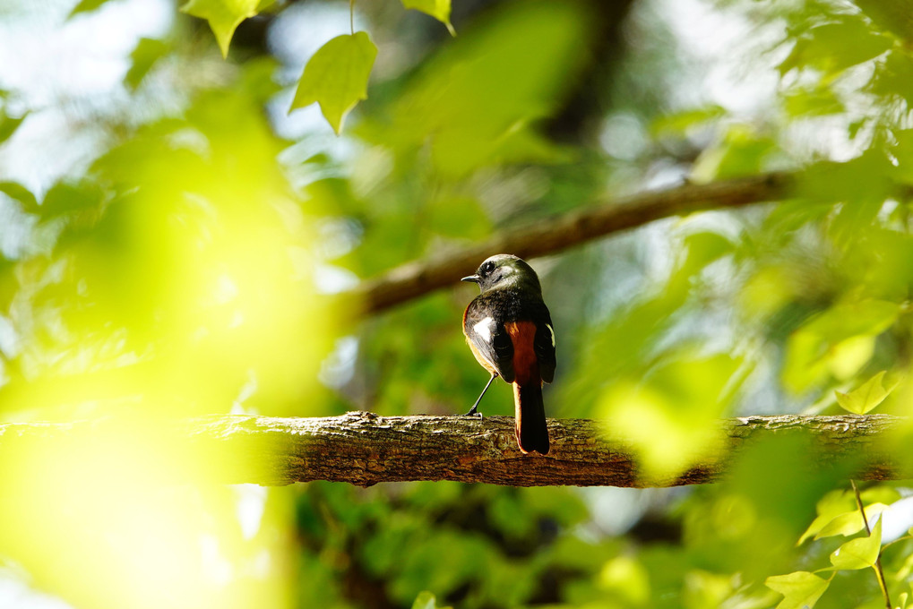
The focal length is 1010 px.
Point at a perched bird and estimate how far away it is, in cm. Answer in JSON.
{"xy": [513, 341], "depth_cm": 74.0}
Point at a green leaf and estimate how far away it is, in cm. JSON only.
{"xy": [337, 77], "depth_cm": 55.3}
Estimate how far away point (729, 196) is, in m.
0.928
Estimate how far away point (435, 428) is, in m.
0.676
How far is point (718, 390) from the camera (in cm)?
39.4
